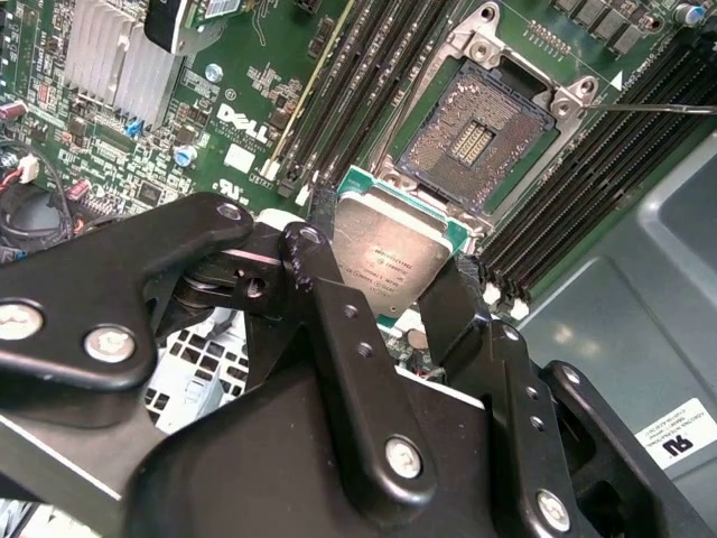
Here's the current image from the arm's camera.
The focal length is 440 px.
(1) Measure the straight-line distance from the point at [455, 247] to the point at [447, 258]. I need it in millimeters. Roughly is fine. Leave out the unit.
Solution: 5
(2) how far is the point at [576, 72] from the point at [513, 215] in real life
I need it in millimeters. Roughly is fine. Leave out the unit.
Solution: 73
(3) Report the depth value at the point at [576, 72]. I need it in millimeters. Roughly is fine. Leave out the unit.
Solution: 194
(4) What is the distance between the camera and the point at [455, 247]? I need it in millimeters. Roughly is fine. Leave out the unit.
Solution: 149
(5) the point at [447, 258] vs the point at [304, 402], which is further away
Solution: point at [447, 258]
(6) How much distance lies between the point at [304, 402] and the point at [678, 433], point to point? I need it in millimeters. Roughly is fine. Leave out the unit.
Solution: 156
